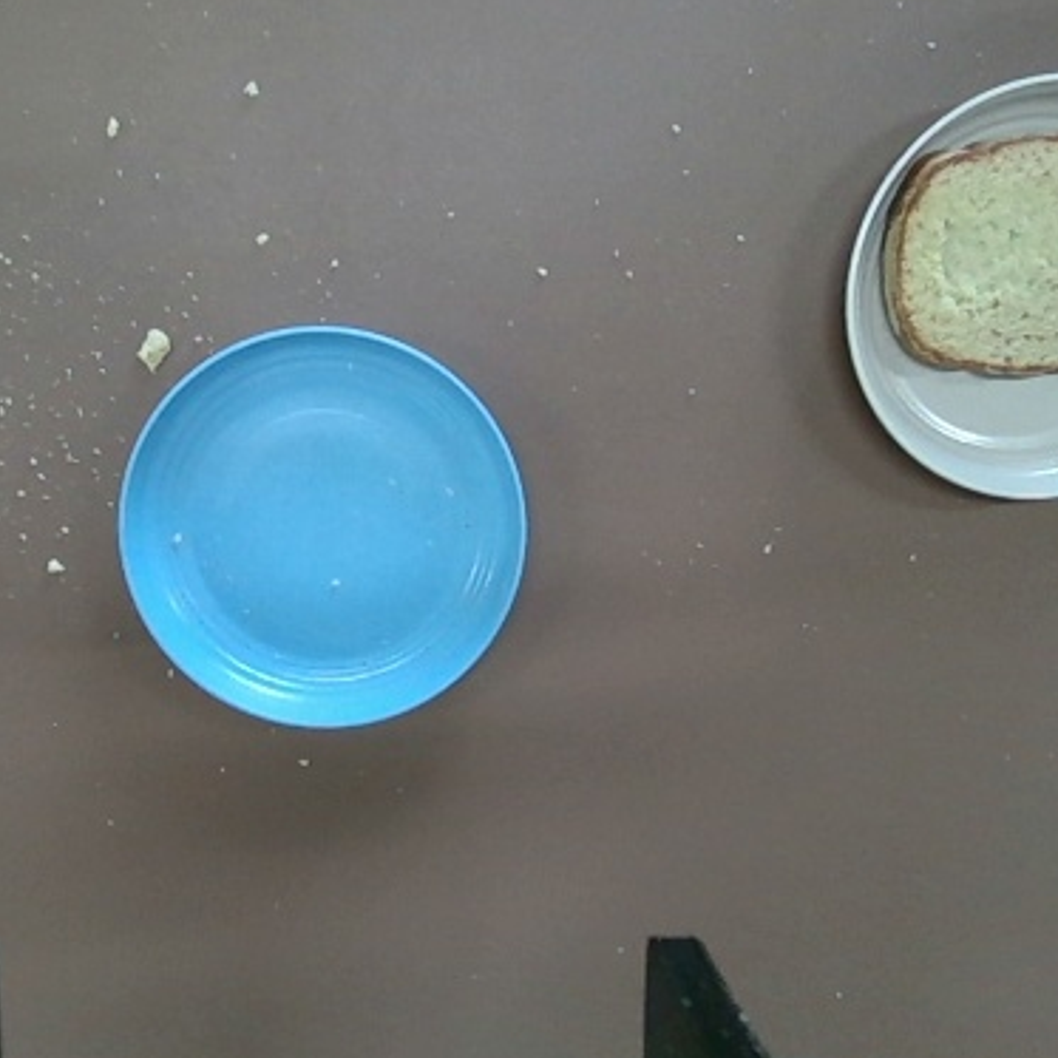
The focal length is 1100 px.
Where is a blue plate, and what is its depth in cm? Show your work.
Position in the image: (324, 523)
Opposite edges: (180, 384), (467, 671)
Span in the image = √((467 − 180)² + (671 − 384)²) = 406 px
Actual span ≈ 19.8 cm
Distance from the camera = focal length × actual span / span in the image = 1100 × 19.8 / 406 = 53.6 cm
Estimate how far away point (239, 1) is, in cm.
51.4
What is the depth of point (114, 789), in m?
0.585
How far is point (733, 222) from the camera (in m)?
0.534
